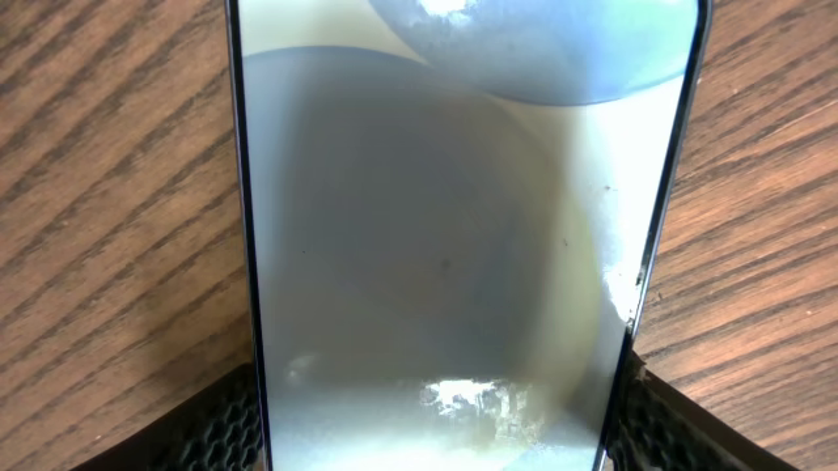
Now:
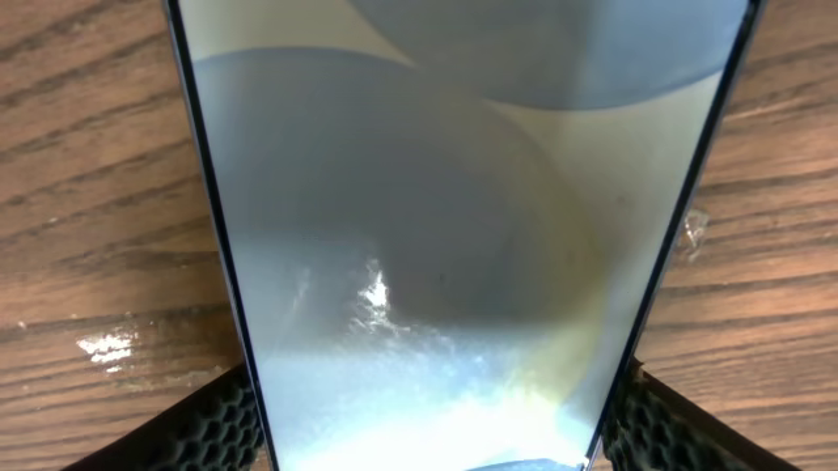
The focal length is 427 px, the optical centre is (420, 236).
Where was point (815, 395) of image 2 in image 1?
[794, 429]
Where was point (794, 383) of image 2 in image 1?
[766, 423]
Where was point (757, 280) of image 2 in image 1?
[674, 343]
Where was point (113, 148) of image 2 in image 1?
[131, 374]
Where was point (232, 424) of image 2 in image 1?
on the gripper
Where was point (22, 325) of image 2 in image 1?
out of view
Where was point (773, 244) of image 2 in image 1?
[670, 311]
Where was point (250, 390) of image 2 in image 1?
on the gripper
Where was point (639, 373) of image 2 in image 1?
on the gripper
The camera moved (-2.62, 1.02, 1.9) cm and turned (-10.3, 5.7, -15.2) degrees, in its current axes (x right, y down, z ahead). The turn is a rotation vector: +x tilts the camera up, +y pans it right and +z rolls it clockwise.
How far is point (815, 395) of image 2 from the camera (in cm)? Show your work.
In image 1: (794, 429)
Lens distortion: small
Without the rotation = (794, 429) rotated by (10.3, -5.7, 15.2) degrees = (658, 405)
Shift in x = 658 - 815 = -157 px
Pixels from centre = 658 - 420 = 238 px
Depth = (focal length * move right - pixels from centre * move ahead) / shift = (427 * (-2.62) - 238 * 1.9) / (-157) = (-1118.74 - 452.2) / (-157) = -1570.94 / (-157) = 10.0 cm
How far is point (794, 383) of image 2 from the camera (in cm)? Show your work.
In image 1: (766, 423)
Lens distortion: small
Without the rotation = (766, 423) rotated by (10.3, -5.7, 15.2) degrees = (638, 396)
Shift in x = 638 - 794 = -156 px
Pixels from centre = 638 - 420 = 218 px
Depth = (focal length * move right - pixels from centre * move ahead) / shift = (427 * (-2.62) - 218 * 1.9) / (-156) = (-1118.74 - 414.2) / (-156) = -1532.94 / (-156) = 9.8 cm
